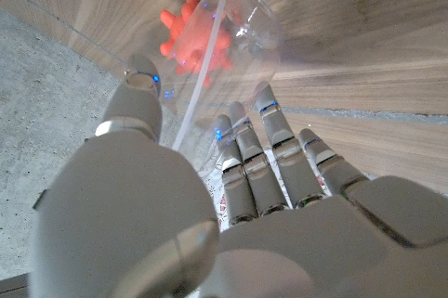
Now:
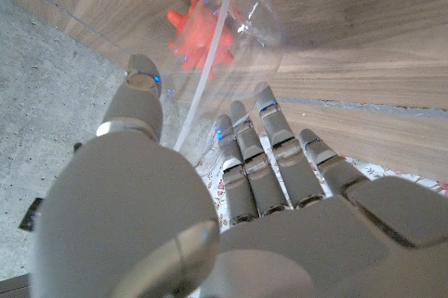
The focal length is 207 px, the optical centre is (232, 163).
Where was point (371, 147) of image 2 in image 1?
[383, 159]
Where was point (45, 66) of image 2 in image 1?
[47, 80]
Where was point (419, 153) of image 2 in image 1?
[439, 166]
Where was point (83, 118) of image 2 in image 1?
[83, 131]
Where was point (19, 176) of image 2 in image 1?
[16, 190]
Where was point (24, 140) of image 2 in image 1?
[23, 153]
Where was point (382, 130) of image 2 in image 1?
[397, 141]
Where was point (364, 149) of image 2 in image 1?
[376, 162]
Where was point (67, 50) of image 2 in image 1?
[70, 64]
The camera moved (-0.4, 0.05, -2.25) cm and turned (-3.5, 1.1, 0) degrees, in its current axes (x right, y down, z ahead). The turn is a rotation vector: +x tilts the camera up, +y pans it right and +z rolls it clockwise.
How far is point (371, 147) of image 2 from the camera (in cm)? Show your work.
Same point in image 1: (383, 159)
Lens distortion: small
Corrected for the turn = (383, 159) rotated by (3.5, -1.1, 0) degrees = (377, 146)
Shift in x = 377 - 371 = 6 px, too small to triangulate
Estimated depth: about 36.0 cm
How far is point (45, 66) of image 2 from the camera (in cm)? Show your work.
Same point in image 1: (47, 80)
Lens distortion: small, but non-square pixels can throw off triangulation
Estimated depth: about 55.8 cm
